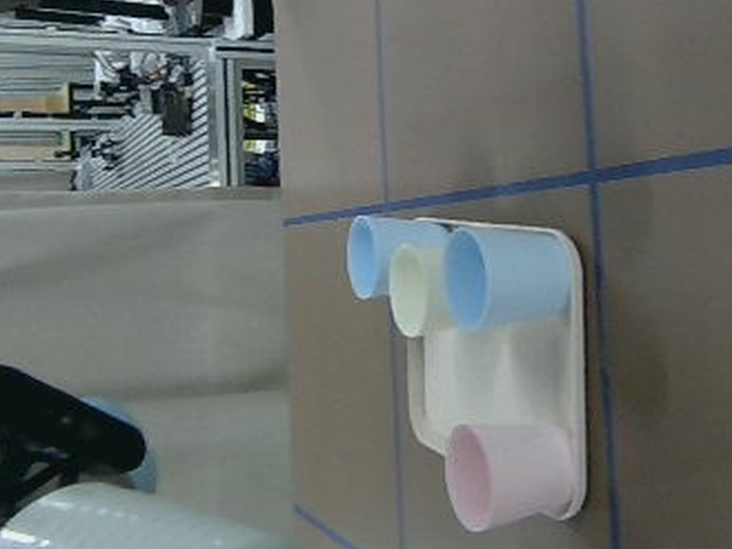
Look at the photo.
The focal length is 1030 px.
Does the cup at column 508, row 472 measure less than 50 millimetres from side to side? No
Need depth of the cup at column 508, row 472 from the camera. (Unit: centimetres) Looks like 72.4 centimetres.
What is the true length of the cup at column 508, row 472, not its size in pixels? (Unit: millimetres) 97 millimetres or so.
